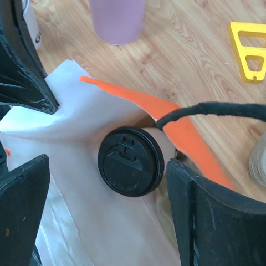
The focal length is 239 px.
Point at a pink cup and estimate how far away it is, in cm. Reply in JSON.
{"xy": [117, 19], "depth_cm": 41.5}
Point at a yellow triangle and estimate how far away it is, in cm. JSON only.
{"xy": [252, 47], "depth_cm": 47.0}
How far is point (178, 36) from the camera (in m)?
0.495
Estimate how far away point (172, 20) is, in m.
0.503
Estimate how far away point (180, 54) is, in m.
0.487
